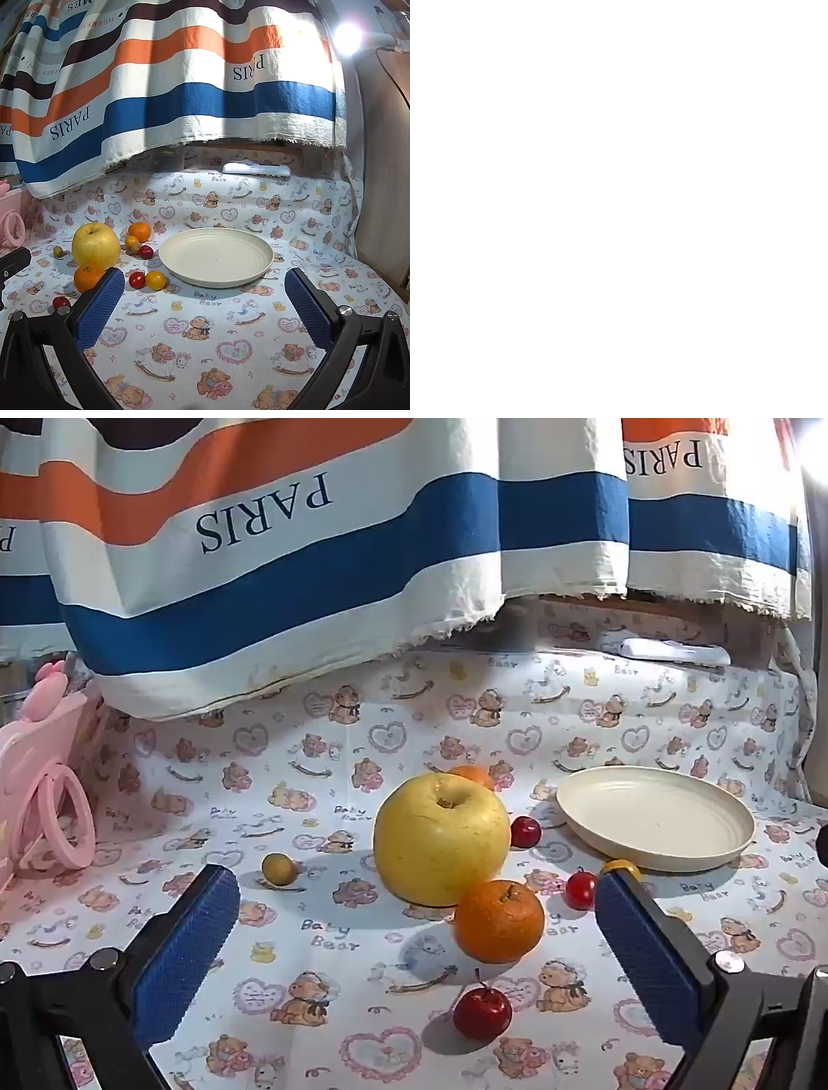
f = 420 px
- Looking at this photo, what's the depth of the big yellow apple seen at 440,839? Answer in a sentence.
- Measured from the camera, the big yellow apple seen at 440,839 is 9.4in away.
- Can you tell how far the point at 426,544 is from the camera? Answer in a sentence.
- The distance between the lens and the point at 426,544 is 10.9in.
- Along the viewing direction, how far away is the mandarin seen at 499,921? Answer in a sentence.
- Relative to the camera, the mandarin seen at 499,921 sits at a depth of 7.9in.
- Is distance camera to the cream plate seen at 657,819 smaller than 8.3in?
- No
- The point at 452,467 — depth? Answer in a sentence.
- Measured from the camera, the point at 452,467 is 9.9in away.
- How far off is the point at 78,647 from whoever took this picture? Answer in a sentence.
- The distance between the lens and the point at 78,647 is 10.7in.
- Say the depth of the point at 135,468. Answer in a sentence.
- Along the camera's viewing axis, the point at 135,468 is 11.3in out.
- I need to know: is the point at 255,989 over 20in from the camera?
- No
